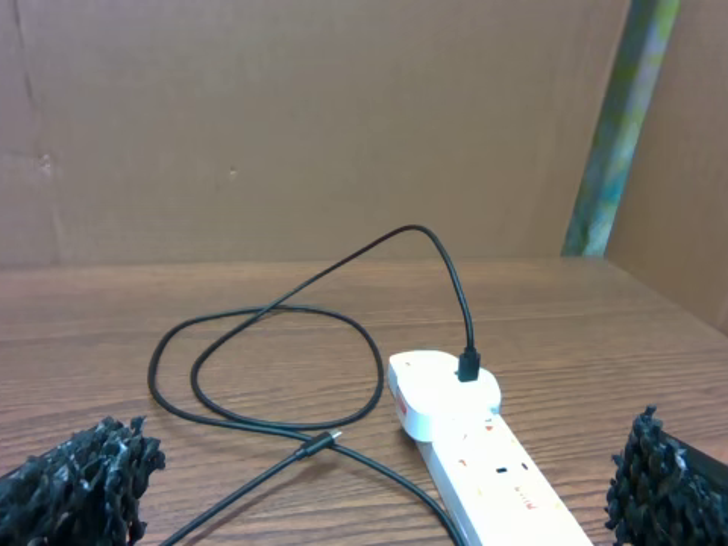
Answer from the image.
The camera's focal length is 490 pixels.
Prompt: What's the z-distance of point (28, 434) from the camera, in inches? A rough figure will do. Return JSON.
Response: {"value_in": 13}

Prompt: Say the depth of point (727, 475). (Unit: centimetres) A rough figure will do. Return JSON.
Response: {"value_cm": 7}

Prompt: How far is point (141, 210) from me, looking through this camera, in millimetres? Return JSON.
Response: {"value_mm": 569}

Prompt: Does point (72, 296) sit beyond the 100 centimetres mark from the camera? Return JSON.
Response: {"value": false}

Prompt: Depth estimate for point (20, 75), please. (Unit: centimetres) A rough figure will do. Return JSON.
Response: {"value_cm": 50}

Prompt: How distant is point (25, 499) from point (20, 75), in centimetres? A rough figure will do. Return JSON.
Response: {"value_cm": 57}

